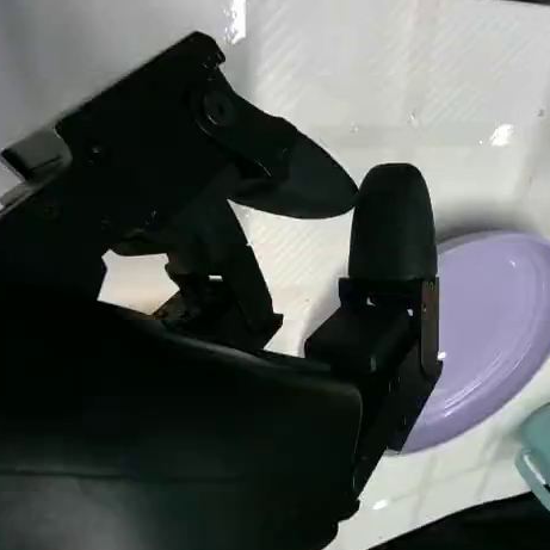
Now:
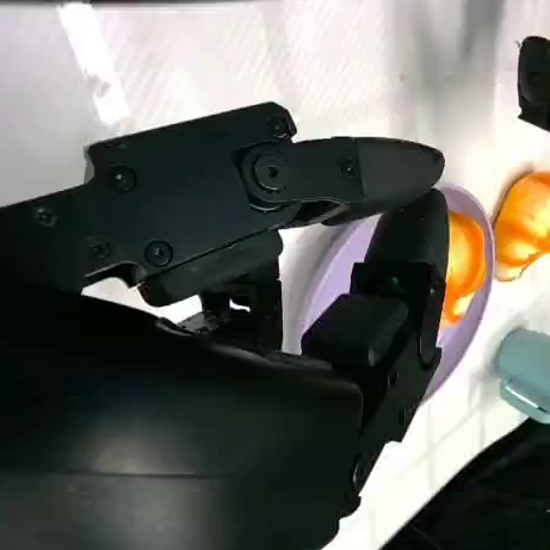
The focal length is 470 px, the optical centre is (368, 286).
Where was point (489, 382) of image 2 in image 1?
[508, 443]
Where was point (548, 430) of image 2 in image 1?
hidden
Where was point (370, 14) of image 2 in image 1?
[533, 36]
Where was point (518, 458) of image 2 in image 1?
[506, 519]
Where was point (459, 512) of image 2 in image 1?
[429, 547]
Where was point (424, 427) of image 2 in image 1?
[423, 467]
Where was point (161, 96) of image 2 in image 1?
[284, 56]
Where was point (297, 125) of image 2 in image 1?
[412, 129]
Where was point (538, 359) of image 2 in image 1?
out of view
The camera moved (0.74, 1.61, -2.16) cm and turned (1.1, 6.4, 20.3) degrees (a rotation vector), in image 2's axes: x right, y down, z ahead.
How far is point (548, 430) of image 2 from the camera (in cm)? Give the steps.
Match in image 1: hidden, so can't triangulate
Depth ≈ 103.6 cm
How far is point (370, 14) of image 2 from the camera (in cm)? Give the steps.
Match in image 1: (533, 36)
Lens distortion: small
Corrected for the turn = (533, 36) rotated by (-1.1, -6.4, -20.3) degrees = (385, 21)
Disparity in x = 385 - 370 = 15 px
Pixels from centre = 385 - 368 = 17 px
Depth = (focal length × move right - pixels from centre × move ahead) / disparity = (470 × 0.74 - 17 × (-2.16)) / 15 = (347.8 - (-36.72)) / 15 = 384.52 / 15 = 25.6 cm
